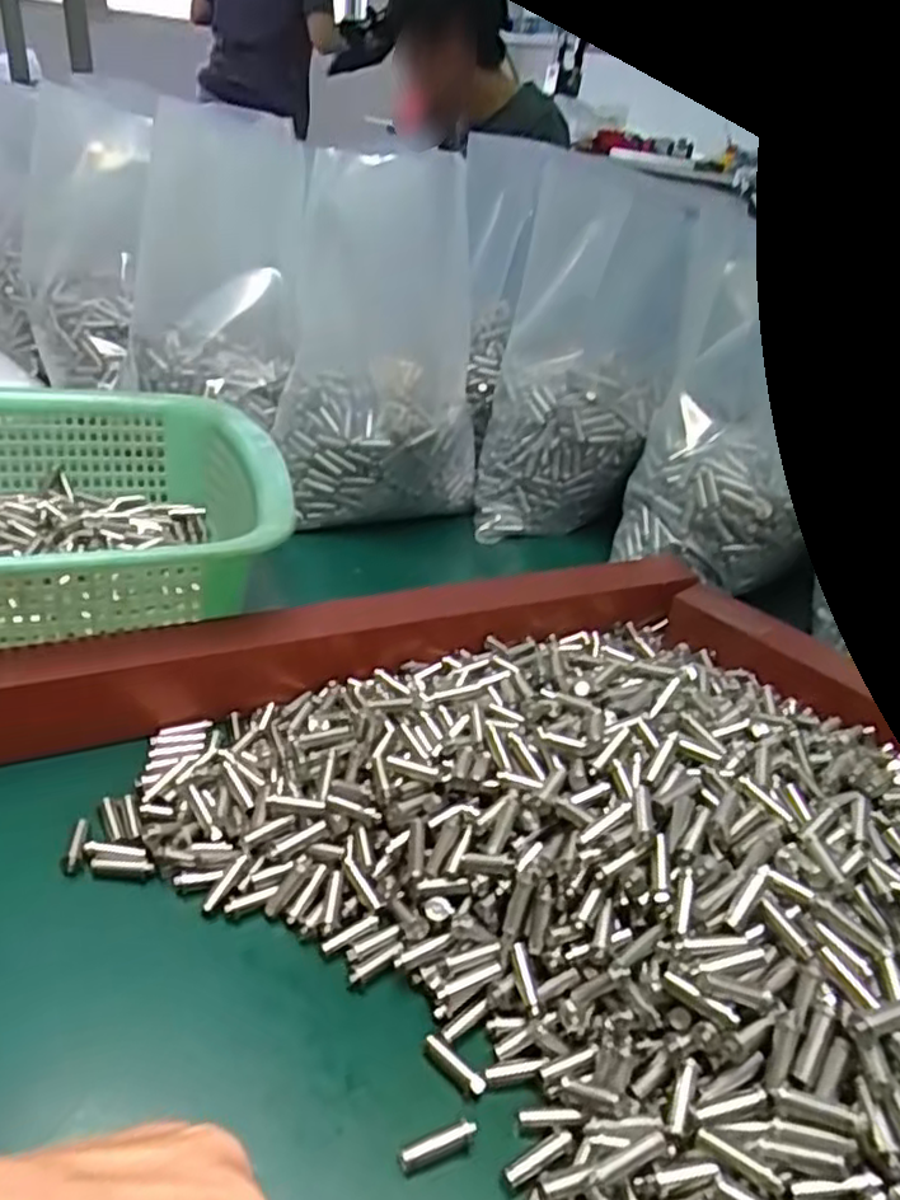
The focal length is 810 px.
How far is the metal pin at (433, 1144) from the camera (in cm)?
21.7
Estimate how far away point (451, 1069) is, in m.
0.232
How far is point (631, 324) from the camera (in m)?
0.477
